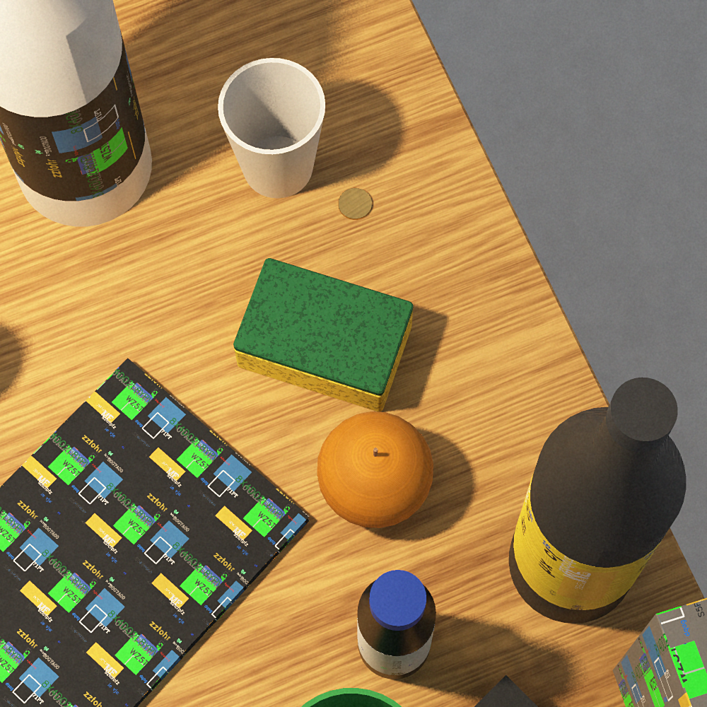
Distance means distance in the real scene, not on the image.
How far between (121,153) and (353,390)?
0.20 meters

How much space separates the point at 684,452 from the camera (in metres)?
1.86

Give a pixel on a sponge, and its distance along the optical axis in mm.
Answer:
(323,334), 1103 mm

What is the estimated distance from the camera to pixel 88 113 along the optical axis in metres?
1.04

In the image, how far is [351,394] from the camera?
111.0 cm

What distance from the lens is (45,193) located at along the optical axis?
1.13 m

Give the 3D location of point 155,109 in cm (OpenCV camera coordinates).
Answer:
(-13.0, -16.1, 119.8)

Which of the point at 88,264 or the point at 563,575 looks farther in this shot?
the point at 88,264

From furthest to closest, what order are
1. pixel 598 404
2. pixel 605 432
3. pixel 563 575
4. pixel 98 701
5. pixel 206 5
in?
pixel 206 5 > pixel 598 404 > pixel 98 701 > pixel 563 575 > pixel 605 432

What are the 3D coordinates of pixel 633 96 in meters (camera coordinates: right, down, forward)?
(0.307, -0.282, 1.994)

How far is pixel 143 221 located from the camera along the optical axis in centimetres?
117.2

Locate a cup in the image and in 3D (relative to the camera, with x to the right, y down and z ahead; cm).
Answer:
[273,121], at (-5.2, -14.9, 117.2)

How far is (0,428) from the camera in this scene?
1.13m

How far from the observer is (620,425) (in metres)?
0.81

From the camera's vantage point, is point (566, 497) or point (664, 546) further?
point (664, 546)

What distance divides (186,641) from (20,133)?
31.2 cm

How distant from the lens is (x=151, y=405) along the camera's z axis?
3.673ft

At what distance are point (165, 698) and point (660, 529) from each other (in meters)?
0.33

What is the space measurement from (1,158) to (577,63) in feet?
3.18
